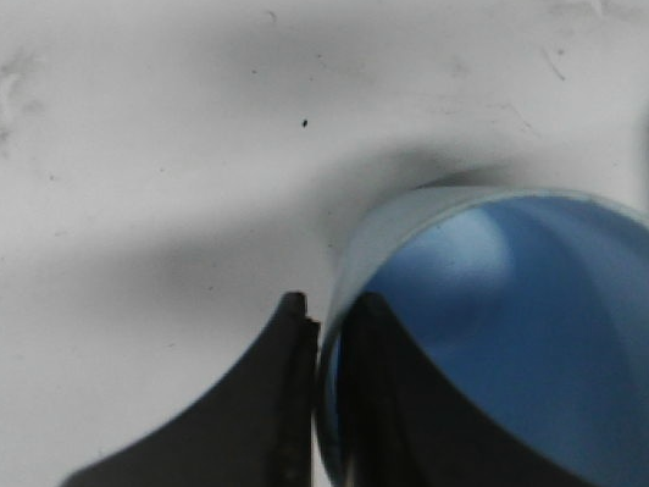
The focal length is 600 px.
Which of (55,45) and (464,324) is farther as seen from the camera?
(464,324)

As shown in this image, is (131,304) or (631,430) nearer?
(631,430)

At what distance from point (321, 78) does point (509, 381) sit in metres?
0.103

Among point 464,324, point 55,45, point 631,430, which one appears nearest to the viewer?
point 631,430

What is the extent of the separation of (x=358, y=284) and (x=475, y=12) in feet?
0.302

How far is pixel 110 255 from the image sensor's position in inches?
7.16

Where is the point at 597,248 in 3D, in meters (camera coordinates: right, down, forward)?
(0.069, 0.001, 0.152)

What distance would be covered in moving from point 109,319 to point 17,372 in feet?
0.104

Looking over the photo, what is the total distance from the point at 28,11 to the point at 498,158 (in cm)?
14.3

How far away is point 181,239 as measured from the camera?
182mm

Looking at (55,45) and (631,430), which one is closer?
(631,430)

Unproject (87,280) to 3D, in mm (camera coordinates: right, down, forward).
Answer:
(-71, 11, 183)

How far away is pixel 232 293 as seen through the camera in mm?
186

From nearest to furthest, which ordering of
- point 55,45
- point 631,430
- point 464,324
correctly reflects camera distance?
point 631,430 < point 55,45 < point 464,324

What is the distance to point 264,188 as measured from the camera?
0.180m

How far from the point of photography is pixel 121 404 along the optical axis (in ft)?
0.627

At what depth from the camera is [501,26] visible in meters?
0.174

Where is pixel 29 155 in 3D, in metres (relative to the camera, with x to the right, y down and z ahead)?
(-0.085, -0.026, 0.175)

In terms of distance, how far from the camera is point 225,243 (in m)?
0.183

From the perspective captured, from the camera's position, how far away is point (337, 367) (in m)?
0.119

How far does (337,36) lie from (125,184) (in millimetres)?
76

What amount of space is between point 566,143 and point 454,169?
36mm

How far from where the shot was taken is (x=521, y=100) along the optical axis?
0.179 metres
